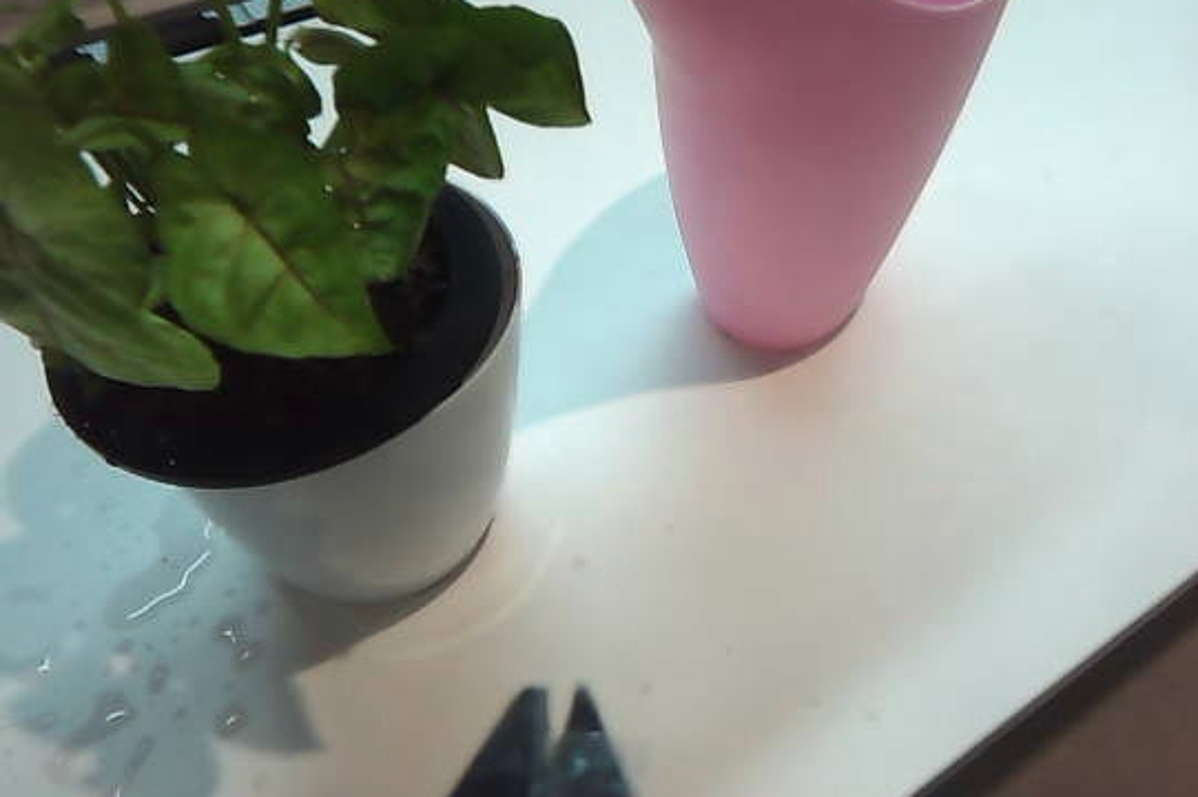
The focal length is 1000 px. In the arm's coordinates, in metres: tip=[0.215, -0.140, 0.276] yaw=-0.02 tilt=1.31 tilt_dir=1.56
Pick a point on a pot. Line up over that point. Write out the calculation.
Pot: at (355, 468)
Where the gripper would land: below the image
Gap right in the image ≈ -0.078 m
Gap up in the image ≈ 0.130 m
Image right, in the arm's axes = (cos(yaw), sin(yaw)) = (cos(-0.02), sin(-0.02)) = (1.000, -0.020)
Image up, in the arm's axes = (-sin(yaw), cos(yaw)) = (0.020, 1.000)
Move = gap right * image right + gap up * image up = -0.078 * (1.000, -0.020) + 0.130 * (0.020, 1.000) = (-0.075, 0.132) m
Target = tip + move = (0.215, -0.140) + (-0.075, 0.132) = (0.140, -0.008) m
Distance to move = sqrt((-0.075)^2 + 0.132^2) = 0.152 m
Already lined up (within 0.02 m)? 0.152 >= 0.02, so no
